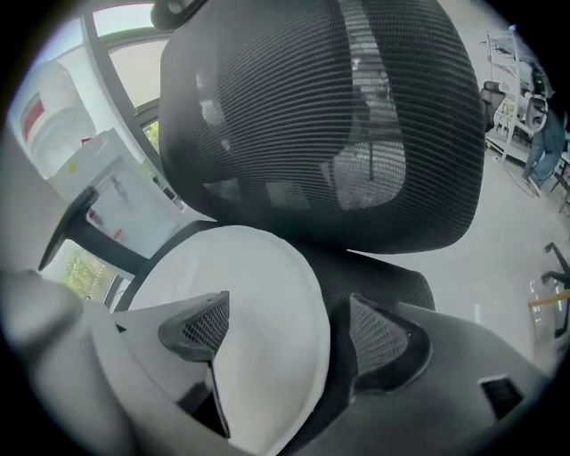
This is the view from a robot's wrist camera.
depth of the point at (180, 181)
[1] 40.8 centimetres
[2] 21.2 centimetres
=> 2
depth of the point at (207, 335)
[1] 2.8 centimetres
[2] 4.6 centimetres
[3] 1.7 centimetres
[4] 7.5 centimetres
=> 4
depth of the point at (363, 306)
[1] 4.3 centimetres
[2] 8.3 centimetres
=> 2
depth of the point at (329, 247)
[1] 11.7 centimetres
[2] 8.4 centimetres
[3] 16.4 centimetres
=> 3
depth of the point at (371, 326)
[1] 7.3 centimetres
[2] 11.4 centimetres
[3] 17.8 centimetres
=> 1
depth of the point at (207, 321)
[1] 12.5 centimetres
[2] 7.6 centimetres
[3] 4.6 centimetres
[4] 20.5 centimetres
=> 2
